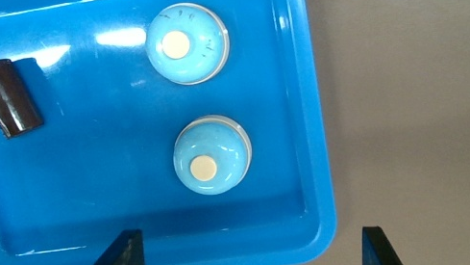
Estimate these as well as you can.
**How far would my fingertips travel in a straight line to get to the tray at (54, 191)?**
The fingertips are 0.255 meters from the tray at (54, 191).

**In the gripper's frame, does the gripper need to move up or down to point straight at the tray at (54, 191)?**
In the gripper frame, pointing straight at the tray at (54, 191) requires the gripper to move down.

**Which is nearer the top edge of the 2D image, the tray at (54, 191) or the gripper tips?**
The tray at (54, 191) is closer to the top edge than the gripper tips.

